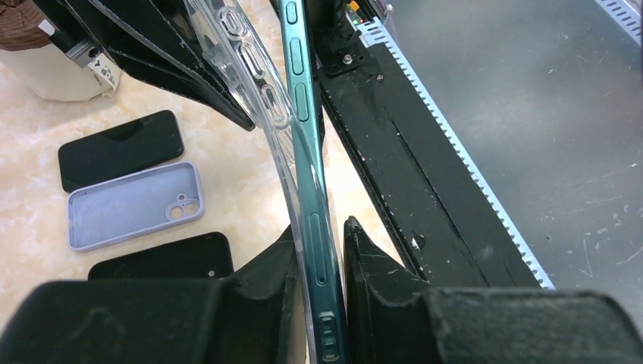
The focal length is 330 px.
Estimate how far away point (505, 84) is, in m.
0.459
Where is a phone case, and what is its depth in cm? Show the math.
Pixel: (148, 201)
Endpoints: (69, 224), (200, 186)
Apparent span = sqrt((200 - 69)^2 + (224 - 186)^2) = 136 px
True span ≈ 15.4 cm
Depth = focal length * true span / apparent span = 330 * 15.4 / 136 = 37.4 cm
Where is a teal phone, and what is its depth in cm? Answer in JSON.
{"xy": [322, 280], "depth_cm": 9.1}
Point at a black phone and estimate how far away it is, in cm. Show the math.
Pixel: (117, 152)
Endpoints: (60, 171), (179, 131)
Apparent span = sqrt((179 - 60)^2 + (171 - 131)^2) = 126 px
True span ≈ 14.9 cm
Depth = focal length * true span / apparent span = 330 * 14.9 / 126 = 39.0 cm
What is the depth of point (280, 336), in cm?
7.0
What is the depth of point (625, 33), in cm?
49.6
